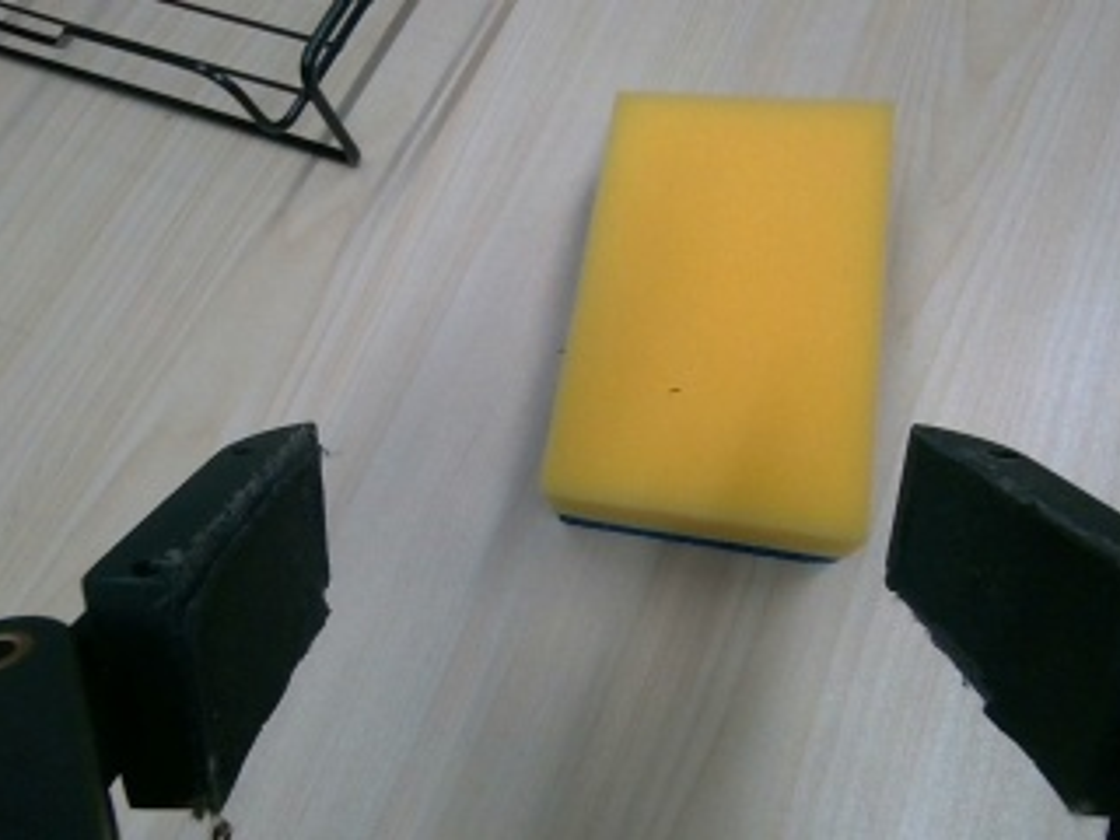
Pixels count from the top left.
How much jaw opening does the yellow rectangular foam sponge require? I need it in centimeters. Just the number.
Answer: 6.8
